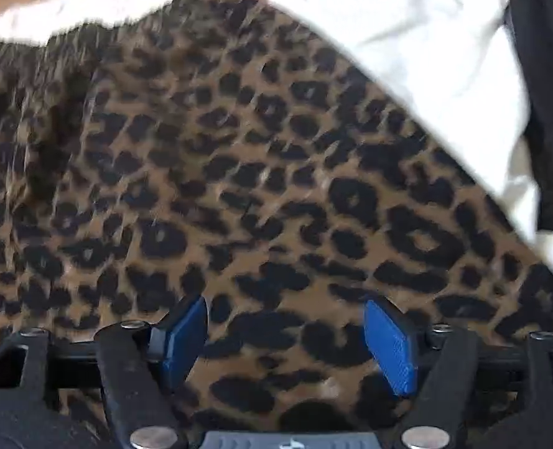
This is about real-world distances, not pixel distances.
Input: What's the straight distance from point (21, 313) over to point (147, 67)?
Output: about 17.5 centimeters
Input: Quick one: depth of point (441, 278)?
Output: about 18.7 centimeters
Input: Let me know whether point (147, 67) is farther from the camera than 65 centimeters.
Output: no
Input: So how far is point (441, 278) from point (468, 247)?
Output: about 1.8 centimeters
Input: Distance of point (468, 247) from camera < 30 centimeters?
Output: yes
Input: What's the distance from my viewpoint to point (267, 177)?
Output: about 23.4 centimeters
